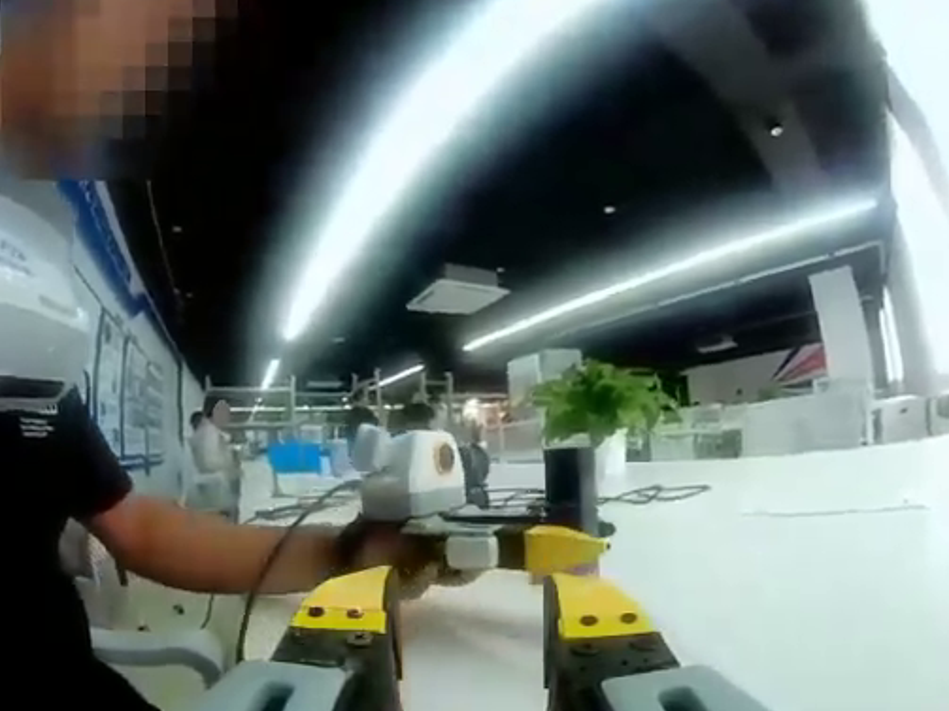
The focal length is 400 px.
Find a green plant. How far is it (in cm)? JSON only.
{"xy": [595, 400], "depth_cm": 96.0}
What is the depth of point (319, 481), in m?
1.234
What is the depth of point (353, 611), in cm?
7.8
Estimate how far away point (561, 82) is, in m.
1.787
